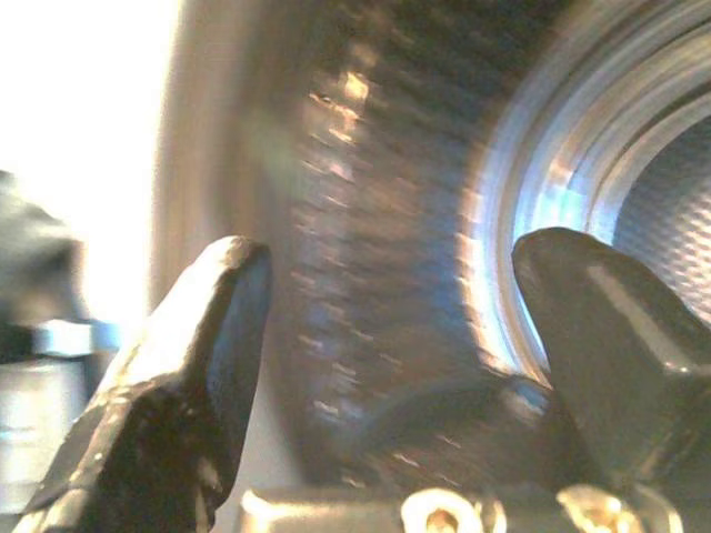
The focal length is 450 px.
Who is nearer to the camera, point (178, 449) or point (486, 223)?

Point (178, 449) is nearer.

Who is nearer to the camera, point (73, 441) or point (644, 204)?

Point (73, 441) is nearer.

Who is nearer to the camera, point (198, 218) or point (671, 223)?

Point (198, 218) is nearer.

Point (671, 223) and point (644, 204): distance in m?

0.04 meters or so.

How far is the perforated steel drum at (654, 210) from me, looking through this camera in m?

I'd estimate 0.51 meters.

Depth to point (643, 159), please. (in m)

Looks like 0.50 meters.

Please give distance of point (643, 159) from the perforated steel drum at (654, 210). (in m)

Around 0.06 meters.

